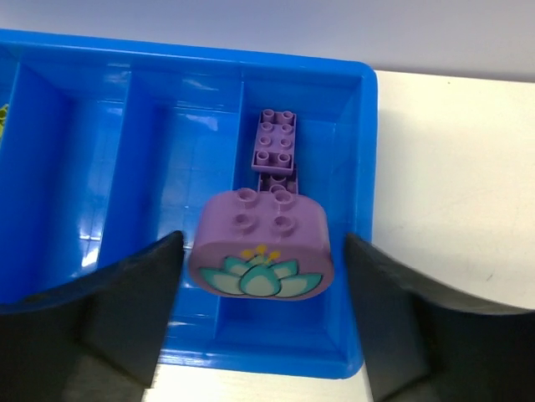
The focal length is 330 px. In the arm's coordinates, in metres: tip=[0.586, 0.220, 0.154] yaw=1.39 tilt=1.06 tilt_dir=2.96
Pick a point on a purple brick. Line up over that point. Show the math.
Purple brick: at (261, 246)
Going straight down, the gripper lands at: (262, 240)
Gap right in the image ~ 0.000 m
Gap up in the image ~ -0.004 m
Image right, in the arm's axes = (cos(yaw), sin(yaw)) = (cos(1.39), sin(1.39)) = (0.180, 0.984)
Image up, in the arm's axes = (-sin(yaw), cos(yaw)) = (-0.984, 0.180)
Move = gap right * image right + gap up * image up = 0.000 * (0.180, 0.984) + (-0.004) * (-0.984, 0.180) = (0.004, -0.001) m
Target = tip + move = (0.586, 0.220) + (0.004, -0.001) = (0.590, 0.219) m
Distance to move = sqrt(0.004**2 + (-0.001)**2) = 0.004 m
Lined up already (within 0.02 m)? 0.004 < 0.02, so yes
